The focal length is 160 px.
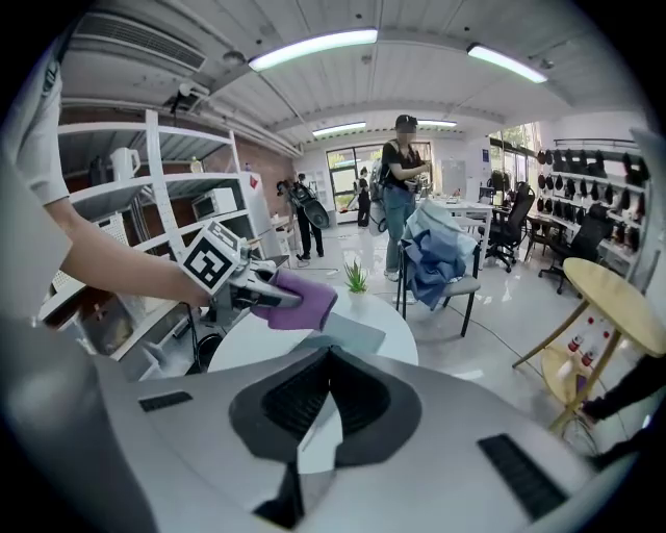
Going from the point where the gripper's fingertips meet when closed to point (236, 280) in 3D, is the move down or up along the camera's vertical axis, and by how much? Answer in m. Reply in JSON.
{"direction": "up", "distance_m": 0.039}

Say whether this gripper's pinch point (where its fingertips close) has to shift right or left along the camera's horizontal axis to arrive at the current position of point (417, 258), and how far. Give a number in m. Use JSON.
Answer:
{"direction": "right", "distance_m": 0.449}

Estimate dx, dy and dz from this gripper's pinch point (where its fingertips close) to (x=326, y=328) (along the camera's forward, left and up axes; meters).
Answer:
(0.258, 0.009, -0.086)

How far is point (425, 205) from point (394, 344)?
0.960 meters

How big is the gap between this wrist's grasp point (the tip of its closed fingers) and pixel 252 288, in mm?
156

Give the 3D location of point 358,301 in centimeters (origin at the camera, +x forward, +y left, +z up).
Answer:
(42.2, -7.0, -8.4)

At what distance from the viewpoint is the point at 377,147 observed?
3923 millimetres

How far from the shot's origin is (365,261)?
2.327 m

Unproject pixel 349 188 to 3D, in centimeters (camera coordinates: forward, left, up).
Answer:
(468.5, -52.4, 261.4)

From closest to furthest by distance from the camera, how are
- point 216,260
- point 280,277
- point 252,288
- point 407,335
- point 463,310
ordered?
point 216,260 → point 252,288 → point 280,277 → point 407,335 → point 463,310

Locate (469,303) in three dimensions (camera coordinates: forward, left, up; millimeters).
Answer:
(830, -901, -216)

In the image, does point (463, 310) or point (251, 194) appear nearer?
point (463, 310)

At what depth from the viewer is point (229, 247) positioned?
0.615ft

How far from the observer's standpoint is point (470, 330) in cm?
92.3

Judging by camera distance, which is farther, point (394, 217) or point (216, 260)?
point (394, 217)

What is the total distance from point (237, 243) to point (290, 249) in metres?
3.336

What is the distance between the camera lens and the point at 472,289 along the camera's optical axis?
705mm

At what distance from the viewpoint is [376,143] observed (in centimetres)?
385.0

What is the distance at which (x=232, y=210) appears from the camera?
145.6cm

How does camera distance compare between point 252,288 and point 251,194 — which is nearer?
point 252,288

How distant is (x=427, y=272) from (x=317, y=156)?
5.070m

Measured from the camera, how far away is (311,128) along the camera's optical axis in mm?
3112

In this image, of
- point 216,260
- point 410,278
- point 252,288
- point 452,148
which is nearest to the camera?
point 216,260

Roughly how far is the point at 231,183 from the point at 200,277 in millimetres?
1977

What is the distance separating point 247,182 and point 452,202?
2.398 m

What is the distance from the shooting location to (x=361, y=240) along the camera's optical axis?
3314mm

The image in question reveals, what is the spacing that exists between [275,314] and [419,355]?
1.033m
